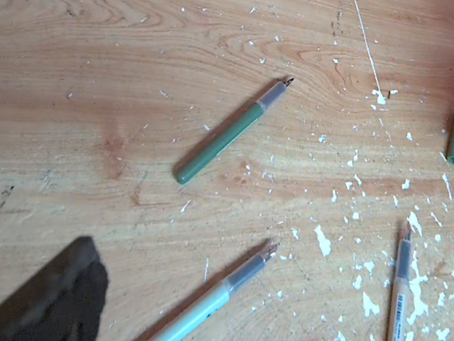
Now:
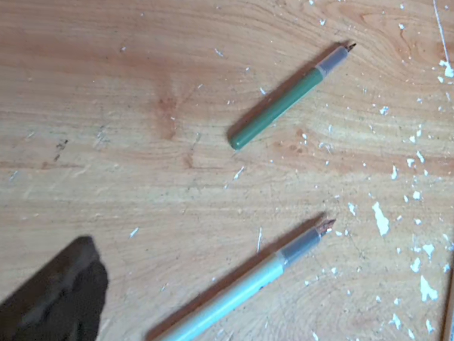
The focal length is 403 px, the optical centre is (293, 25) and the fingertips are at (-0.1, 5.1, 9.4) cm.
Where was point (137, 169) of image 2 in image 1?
[83, 210]
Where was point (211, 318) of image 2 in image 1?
out of view
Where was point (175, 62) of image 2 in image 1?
[121, 105]
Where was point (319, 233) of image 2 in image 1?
[264, 258]
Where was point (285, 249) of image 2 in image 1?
[231, 276]
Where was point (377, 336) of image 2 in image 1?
out of view
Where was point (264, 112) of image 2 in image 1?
[209, 147]
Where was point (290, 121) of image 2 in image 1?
[234, 154]
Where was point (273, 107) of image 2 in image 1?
[217, 141]
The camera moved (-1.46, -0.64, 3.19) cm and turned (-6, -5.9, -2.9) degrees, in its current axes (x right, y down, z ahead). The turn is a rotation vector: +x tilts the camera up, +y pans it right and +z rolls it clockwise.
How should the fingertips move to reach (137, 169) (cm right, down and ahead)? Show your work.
Same point in image 1: (83, 210)
Lens distortion: small, but non-square pixels can throw off triangulation
Estimated depth ≈ 23.7 cm
Right of the camera ≈ -9.2 cm
Down from the camera ≈ 7.9 cm
From the fingertips = (right, down, depth) - fingertips = (-9.2, 7.9, 23.7) - (-0.1, 5.1, 9.4) = (-9.1, 2.8, 14.3) cm
Between the fingers? no
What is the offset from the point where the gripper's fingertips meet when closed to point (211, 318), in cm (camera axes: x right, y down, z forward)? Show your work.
Same point in image 1: out of view, so can't triangulate
Estimated depth ≈ 22.1 cm
Right of the camera ≈ -4.5 cm
Down from the camera ≈ 15.0 cm
From the fingertips = (right, down, depth) - fingertips = (-4.5, 15.0, 22.1) - (-0.1, 5.1, 9.4) = (-4.4, 9.9, 12.7) cm
Between the fingers? no
